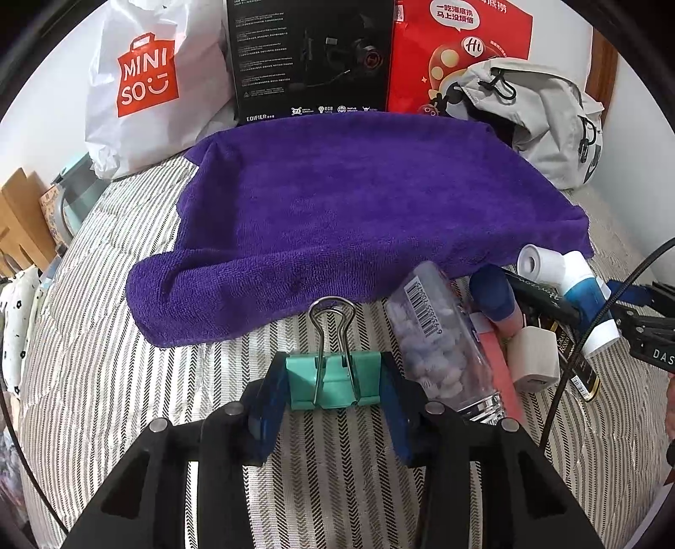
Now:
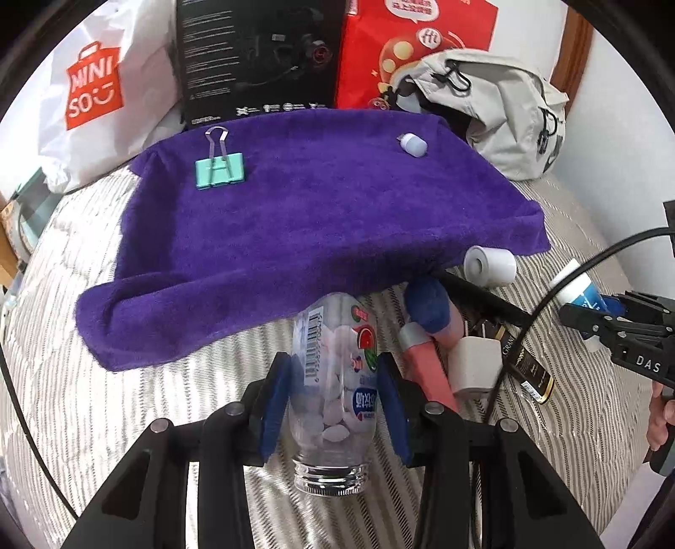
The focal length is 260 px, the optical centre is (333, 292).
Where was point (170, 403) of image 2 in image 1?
[224, 382]
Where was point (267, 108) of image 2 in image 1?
[321, 109]
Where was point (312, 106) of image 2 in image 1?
[365, 109]
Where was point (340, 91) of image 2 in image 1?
[391, 96]
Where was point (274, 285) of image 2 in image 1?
[351, 264]
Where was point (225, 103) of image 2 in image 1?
[279, 102]
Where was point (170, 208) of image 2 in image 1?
[232, 194]
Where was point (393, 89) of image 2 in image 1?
[442, 96]
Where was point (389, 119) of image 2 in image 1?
[440, 125]
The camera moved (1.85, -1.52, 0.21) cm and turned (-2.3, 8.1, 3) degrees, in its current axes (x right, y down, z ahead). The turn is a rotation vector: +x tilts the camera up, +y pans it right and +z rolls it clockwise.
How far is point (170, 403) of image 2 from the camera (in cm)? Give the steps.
Same point in image 1: (224, 382)
Lens distortion: too large to triangulate
Depth by eye: about 11.1 cm
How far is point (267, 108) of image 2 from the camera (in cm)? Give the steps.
Same point in image 1: (321, 109)
Lens distortion: too large to triangulate
Depth by eye: about 27.9 cm
